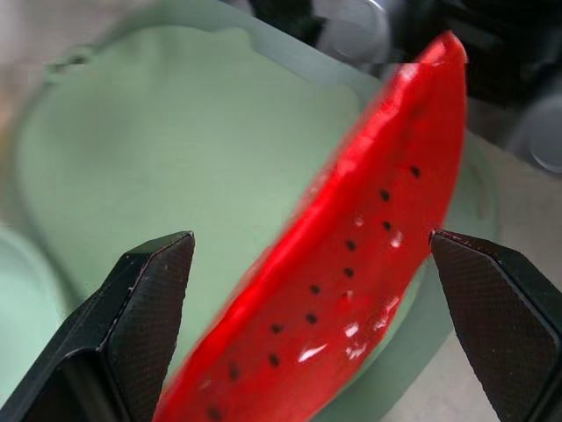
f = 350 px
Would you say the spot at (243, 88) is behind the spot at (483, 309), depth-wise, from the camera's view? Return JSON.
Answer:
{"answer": true}
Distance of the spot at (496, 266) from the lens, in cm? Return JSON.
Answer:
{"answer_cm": 7.1}
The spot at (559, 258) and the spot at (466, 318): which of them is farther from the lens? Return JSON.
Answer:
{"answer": "spot at (559, 258)"}
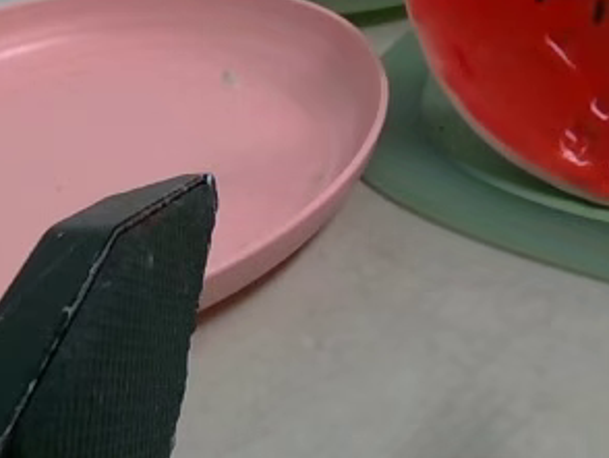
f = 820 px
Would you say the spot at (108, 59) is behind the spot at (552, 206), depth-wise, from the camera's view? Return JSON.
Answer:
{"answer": true}
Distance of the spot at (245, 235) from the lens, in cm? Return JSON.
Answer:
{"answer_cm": 22.4}
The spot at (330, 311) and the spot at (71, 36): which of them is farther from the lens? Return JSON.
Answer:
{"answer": "spot at (71, 36)"}
